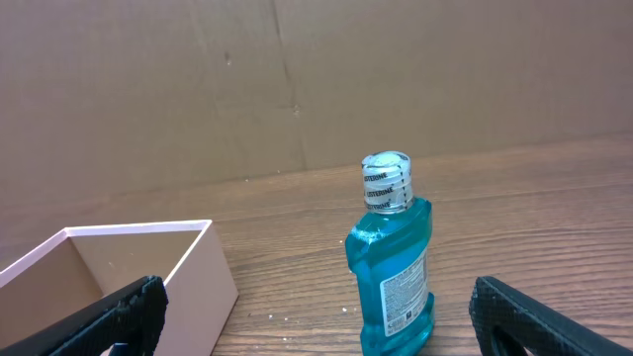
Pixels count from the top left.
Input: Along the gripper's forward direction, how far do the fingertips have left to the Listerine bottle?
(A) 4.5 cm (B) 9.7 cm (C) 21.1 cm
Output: B
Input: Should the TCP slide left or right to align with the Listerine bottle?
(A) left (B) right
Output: B
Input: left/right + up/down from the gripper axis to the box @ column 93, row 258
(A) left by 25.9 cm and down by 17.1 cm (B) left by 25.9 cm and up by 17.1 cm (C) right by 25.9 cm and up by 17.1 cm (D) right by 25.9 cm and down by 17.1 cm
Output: A
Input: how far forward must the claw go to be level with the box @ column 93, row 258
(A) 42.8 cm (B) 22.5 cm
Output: B
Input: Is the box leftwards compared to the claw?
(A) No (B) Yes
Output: B
